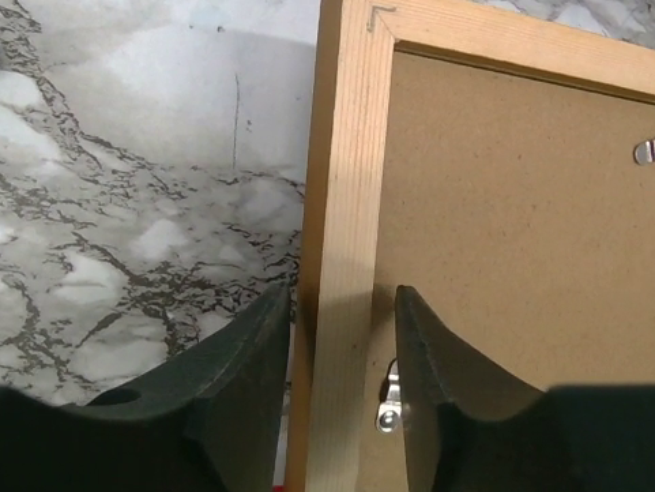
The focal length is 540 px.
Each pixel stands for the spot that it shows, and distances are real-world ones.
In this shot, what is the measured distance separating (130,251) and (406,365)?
10.2 cm

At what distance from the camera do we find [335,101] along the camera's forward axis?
133 millimetres

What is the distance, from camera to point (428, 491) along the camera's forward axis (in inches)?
3.02

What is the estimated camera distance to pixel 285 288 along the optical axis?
146 millimetres

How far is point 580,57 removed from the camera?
15.4 centimetres

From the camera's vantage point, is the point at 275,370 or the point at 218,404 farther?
the point at 275,370

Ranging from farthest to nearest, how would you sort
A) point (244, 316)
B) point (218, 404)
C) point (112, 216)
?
point (112, 216)
point (244, 316)
point (218, 404)

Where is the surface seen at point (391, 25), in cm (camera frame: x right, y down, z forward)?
(1.7, -5.7, 13.5)

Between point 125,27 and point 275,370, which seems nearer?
point 275,370

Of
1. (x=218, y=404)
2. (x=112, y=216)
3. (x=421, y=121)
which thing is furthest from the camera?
(x=112, y=216)

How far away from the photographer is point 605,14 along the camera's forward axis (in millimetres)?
236

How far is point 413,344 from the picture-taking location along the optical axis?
102 millimetres

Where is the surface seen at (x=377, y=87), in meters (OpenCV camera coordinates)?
(0.013, -0.041, 0.136)

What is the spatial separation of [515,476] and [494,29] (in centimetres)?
13.1

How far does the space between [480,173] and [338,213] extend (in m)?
0.050

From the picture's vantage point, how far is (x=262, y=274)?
7.35 inches

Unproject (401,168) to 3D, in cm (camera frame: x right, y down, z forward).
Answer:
(2.1, -2.2, 14.9)

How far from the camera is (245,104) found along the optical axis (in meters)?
0.184

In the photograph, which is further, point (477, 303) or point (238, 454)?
point (477, 303)

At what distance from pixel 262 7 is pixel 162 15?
0.033 meters

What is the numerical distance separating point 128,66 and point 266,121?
46 millimetres

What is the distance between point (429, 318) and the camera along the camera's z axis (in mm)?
115

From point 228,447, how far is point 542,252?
4.83 inches
